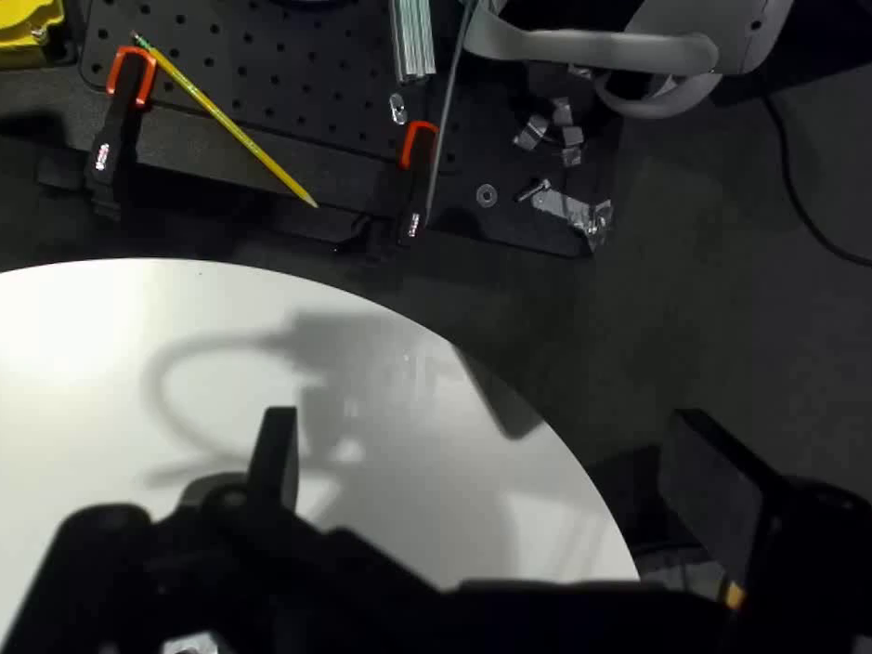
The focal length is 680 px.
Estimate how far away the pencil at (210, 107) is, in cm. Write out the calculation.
True size ≈ 19.2 cm
Opposite edges: (131, 32), (316, 207)
Apparent size = √((316 - 131)² + (207 - 32)²) = 255 px
Distance = focal length · true size / apparent size = 680 · 19.2 / 255 = 51.2 cm
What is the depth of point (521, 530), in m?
0.642
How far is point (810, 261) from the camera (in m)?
1.694
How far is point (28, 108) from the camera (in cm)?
50.9
